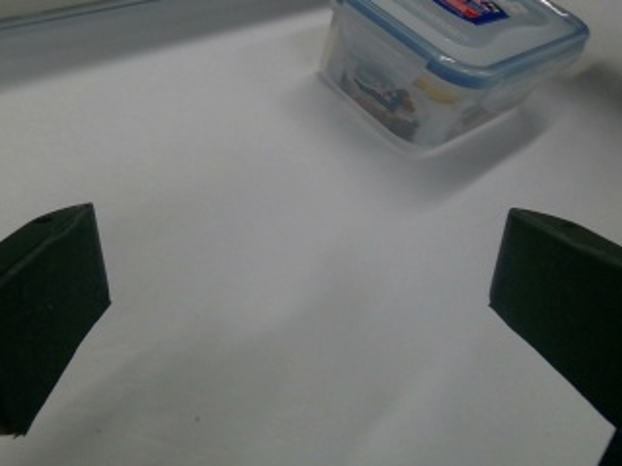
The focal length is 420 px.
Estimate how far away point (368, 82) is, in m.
0.21
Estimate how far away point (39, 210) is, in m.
0.15
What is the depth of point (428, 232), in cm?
17.9
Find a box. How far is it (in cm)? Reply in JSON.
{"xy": [449, 66], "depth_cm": 17.0}
